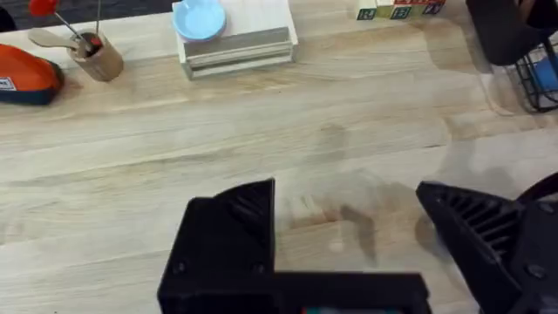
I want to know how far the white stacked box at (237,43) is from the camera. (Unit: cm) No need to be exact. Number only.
51
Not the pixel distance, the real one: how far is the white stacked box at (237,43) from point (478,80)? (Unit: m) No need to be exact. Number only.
0.41
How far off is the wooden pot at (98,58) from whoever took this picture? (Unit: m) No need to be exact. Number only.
0.48
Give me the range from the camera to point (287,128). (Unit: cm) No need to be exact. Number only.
51
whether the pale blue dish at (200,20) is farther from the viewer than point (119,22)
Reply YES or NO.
NO
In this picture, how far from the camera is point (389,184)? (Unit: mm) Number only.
491
